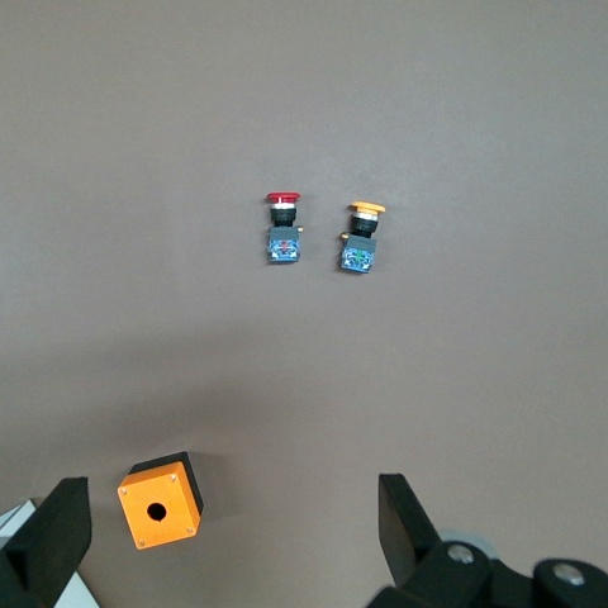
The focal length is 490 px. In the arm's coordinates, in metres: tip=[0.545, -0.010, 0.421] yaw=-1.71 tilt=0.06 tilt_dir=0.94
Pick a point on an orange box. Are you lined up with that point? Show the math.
Orange box: at (160, 499)
Where the gripper would land: (272, 324)
Error right in the image: about -0.127 m
Error up in the image: about -0.189 m
Image right, in the arm's axes = (cos(yaw), sin(yaw)) = (cos(-1.71), sin(-1.71)) = (-0.139, -0.990)
Image up, in the arm's axes = (-sin(yaw), cos(yaw)) = (0.990, -0.139)
Move = error right * image right + error up * image up = -0.127 * (-0.139, -0.990) + (-0.189) * (0.990, -0.139) = (-0.169, 0.152) m
New position = tip + move = (0.545, -0.010) + (-0.169, 0.152) = (0.376, 0.142) m
Length of the move = sqrt((-0.169)^2 + 0.152^2) = 0.227 m
Lined up (within 0.02 m)? 0.227 >= 0.02, so no
